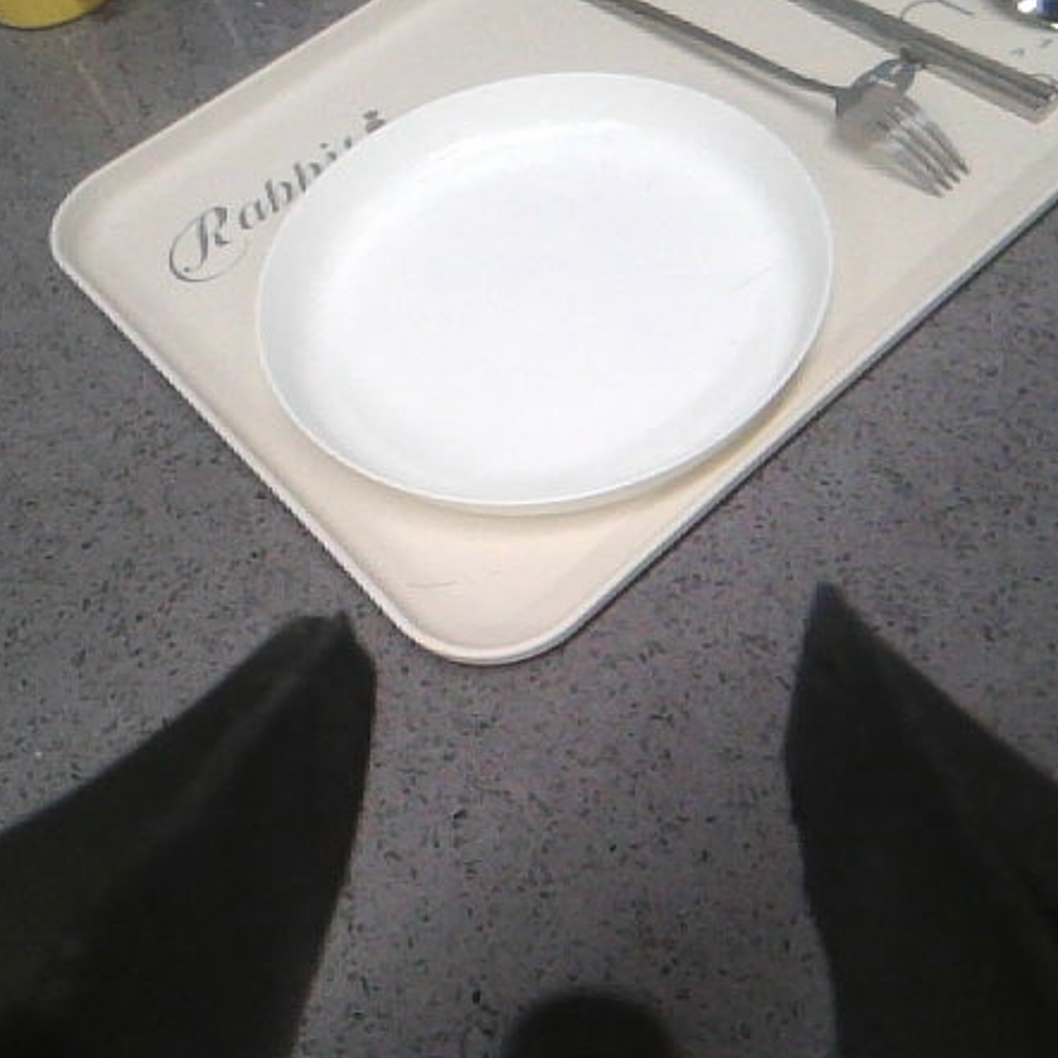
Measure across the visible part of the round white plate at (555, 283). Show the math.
Real size: about 18.0 cm
Opposite edges: (261, 292), (827, 292)
Size in pixels = 827 - 261 = 566 px
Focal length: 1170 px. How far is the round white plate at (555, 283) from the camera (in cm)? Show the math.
Depth = focal length * real size / size in pixels = 1170 * 18.0 / 566 = 37.2 cm
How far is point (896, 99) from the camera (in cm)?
41.5
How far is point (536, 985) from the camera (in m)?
0.269
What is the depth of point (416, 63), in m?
0.472
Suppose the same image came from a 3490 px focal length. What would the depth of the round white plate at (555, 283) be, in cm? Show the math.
Depth = focal length * real size / size in pixels = 3490 * 18.0 / 566 = 111.0 cm
